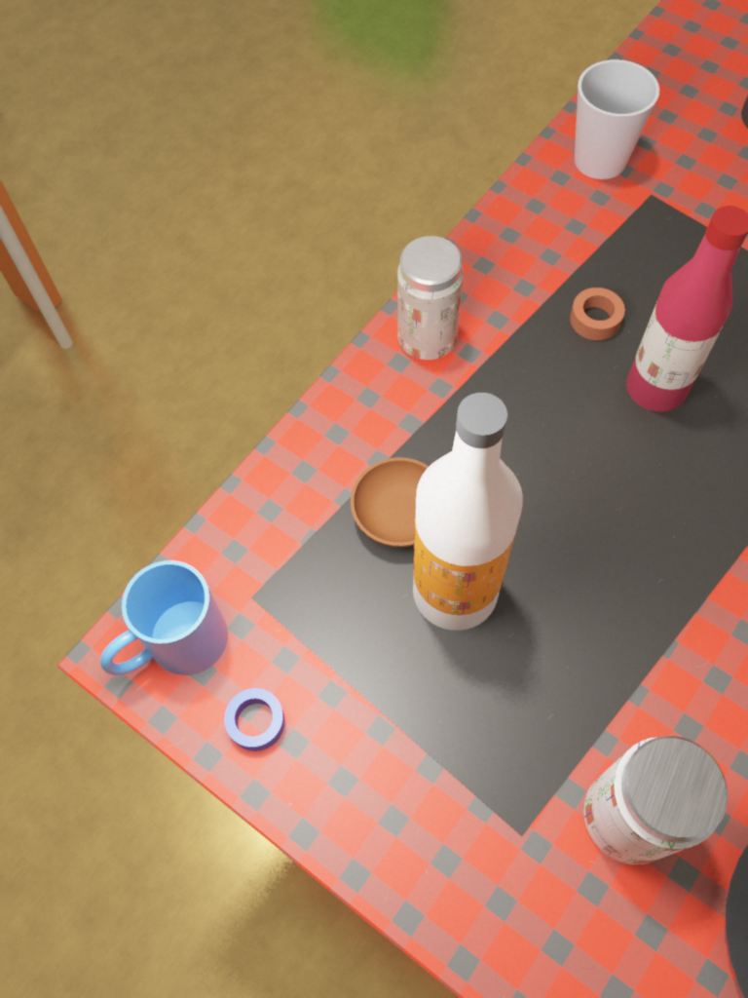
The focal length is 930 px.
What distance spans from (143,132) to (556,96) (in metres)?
1.053

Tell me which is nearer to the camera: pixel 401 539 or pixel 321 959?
pixel 401 539

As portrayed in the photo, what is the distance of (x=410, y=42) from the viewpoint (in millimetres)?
2479

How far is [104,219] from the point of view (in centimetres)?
223.1

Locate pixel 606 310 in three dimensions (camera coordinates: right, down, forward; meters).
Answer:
(0.240, -0.195, 0.964)

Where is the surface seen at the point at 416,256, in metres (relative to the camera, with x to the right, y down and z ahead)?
(0.039, -0.220, 0.849)

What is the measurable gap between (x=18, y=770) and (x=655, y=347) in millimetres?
1361

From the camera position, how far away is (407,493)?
2.866ft

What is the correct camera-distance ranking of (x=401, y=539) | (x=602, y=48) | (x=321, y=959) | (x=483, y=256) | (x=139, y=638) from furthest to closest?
(x=602, y=48), (x=321, y=959), (x=483, y=256), (x=401, y=539), (x=139, y=638)

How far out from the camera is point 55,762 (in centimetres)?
166.8

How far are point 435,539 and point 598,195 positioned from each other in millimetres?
562

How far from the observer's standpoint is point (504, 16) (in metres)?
2.516

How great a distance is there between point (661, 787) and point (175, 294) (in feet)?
5.794

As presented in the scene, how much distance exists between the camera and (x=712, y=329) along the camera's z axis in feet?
2.611

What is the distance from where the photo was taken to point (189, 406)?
6.536 feet

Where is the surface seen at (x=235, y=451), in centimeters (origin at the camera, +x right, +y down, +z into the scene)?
(-28.9, -9.8, 194.1)

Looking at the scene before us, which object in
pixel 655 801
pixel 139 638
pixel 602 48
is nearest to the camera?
pixel 655 801

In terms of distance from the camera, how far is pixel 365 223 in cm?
220.6

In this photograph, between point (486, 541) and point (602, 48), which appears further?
point (602, 48)

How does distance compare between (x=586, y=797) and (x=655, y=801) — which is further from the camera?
(x=586, y=797)

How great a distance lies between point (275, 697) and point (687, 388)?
0.477m

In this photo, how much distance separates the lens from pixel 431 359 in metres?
0.938

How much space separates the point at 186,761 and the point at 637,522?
1.484 feet
